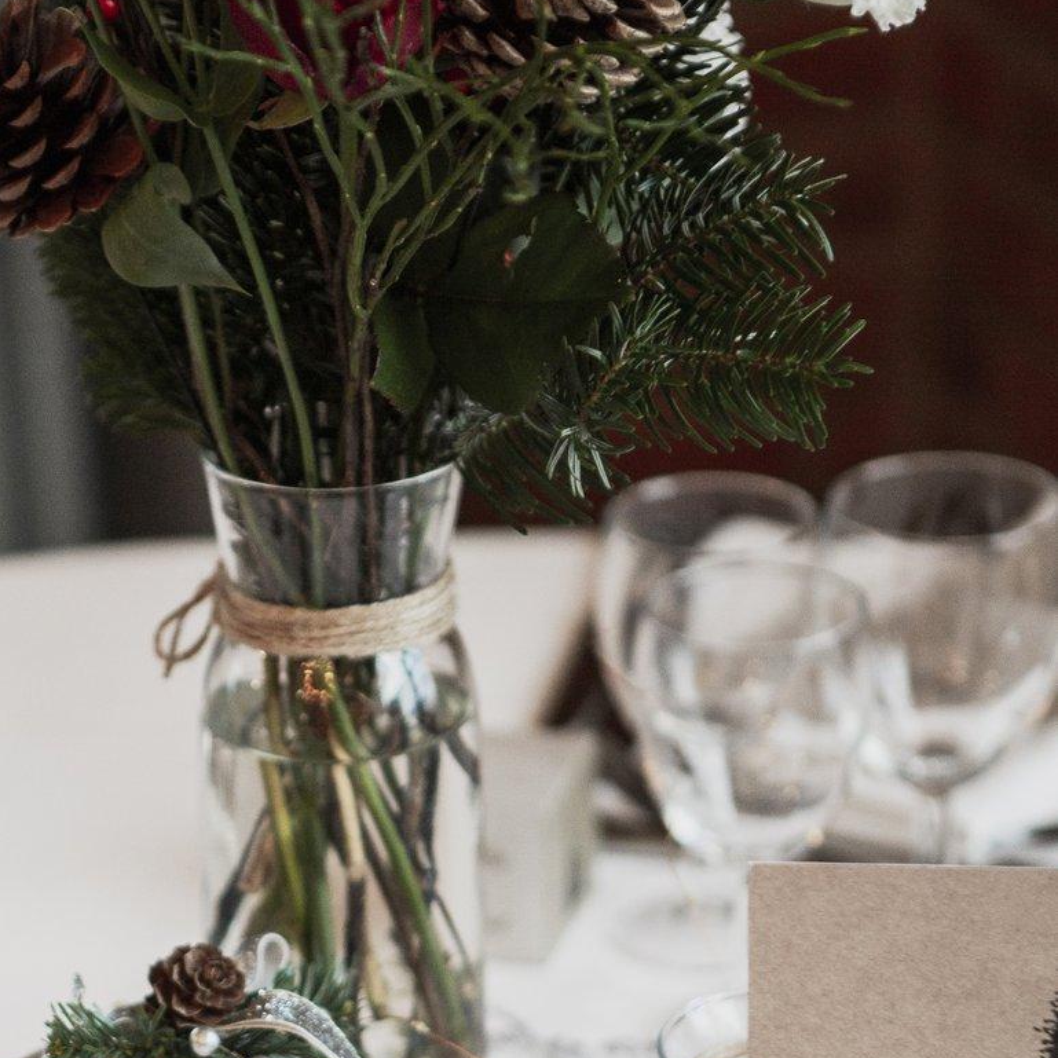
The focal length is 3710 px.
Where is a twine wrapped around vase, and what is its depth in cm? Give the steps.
Position in the image: (306, 622)
Edge pixels: (157, 629), (453, 618)
Size in the image = sqrt((453 - 157)**2 + (629 - 618)**2) = 296 px
Real size ~ 7.4 cm
Distance from the camera = focal length * real size / size in the image = 3710 * 7.4 / 296 = 92.8 cm
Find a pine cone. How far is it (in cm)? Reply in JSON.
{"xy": [19, 113], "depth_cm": 84.5}
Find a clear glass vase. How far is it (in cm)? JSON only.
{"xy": [352, 782], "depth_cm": 95.2}
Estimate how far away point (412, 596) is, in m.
0.93
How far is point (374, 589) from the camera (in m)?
0.93
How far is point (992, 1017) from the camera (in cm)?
81.0
